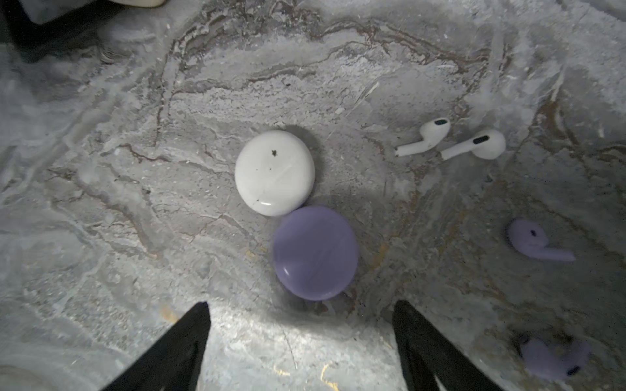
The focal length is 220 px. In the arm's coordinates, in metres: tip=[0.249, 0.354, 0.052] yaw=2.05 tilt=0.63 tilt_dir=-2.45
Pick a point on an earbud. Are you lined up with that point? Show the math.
Earbud: pixel (433, 131)
Where the gripper would land, going straight down: (306, 297)
Error right in the image: about 0.073 m
Error up in the image: about 0.086 m
Image right, in the arm's axes = (cos(yaw), sin(yaw)) = (cos(2.05), sin(2.05)) = (-0.461, 0.887)
Image up, in the arm's axes = (-sin(yaw), cos(yaw)) = (-0.887, -0.461)
Move = error right * image right + error up * image up = 0.073 * (-0.461, 0.887) + 0.086 * (-0.887, -0.461) = (-0.110, 0.025) m
New position = tip + move = (0.249, 0.354) + (-0.110, 0.025) = (0.139, 0.379) m
Distance to move = sqrt((-0.110)^2 + 0.025^2) = 0.113 m
Lined up (within 0.02 m)? 0.113 >= 0.02, so no
